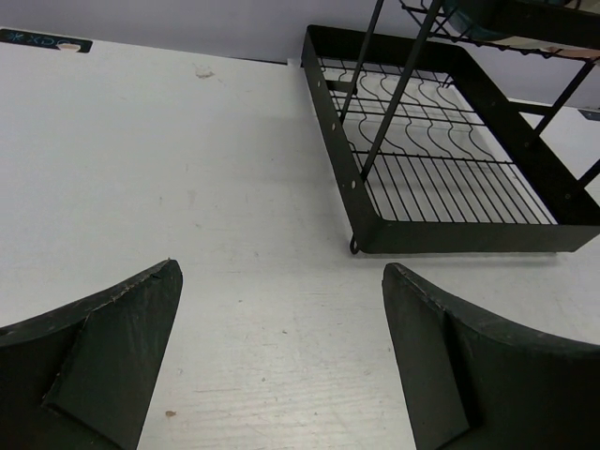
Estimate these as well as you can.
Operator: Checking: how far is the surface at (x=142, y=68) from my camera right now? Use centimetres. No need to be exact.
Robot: Somewhere near 50 cm.
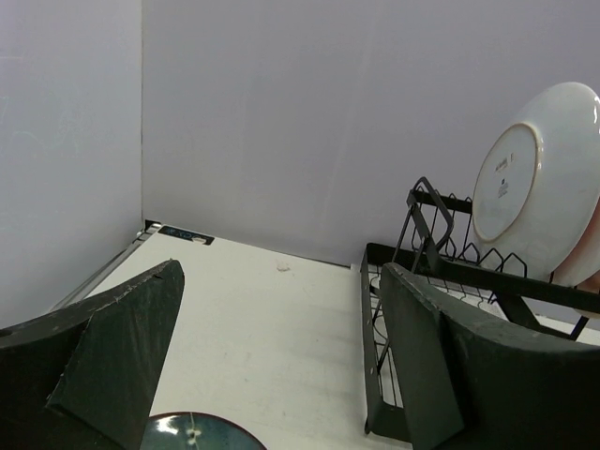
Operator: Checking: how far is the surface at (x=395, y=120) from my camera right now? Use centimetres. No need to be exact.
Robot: Somewhere near 65 cm.
